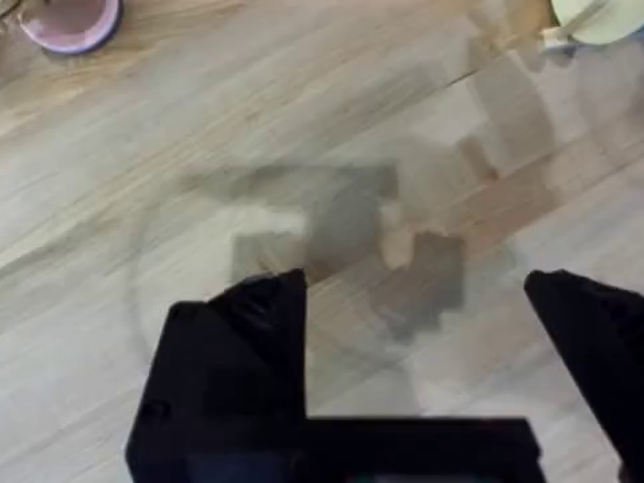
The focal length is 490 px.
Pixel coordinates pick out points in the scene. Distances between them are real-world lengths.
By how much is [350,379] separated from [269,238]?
0.447 feet

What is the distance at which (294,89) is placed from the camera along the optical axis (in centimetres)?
40.3

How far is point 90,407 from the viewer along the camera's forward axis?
392 millimetres

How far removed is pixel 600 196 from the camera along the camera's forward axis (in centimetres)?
42.5

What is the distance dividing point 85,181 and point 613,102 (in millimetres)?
447

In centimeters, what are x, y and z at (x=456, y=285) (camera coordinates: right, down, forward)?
(11.4, 3.7, 41.6)

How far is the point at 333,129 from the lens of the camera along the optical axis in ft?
1.332

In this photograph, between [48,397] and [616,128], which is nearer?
[48,397]

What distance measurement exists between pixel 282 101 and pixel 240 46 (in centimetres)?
5.6

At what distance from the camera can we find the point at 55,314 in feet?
1.275

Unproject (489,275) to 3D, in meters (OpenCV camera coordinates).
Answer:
(0.141, 0.029, 0.418)

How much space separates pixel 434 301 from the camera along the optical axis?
414 mm

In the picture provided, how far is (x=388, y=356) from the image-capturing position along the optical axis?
41.2cm

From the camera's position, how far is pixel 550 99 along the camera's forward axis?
421 mm

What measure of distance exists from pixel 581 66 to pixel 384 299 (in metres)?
0.259

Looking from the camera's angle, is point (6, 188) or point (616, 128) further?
point (616, 128)

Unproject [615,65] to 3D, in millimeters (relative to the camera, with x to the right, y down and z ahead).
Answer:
(249, -150, 426)

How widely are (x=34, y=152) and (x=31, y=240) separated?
0.071 metres

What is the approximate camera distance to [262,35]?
401 millimetres

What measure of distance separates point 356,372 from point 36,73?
356mm

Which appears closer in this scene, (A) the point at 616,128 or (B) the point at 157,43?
(B) the point at 157,43
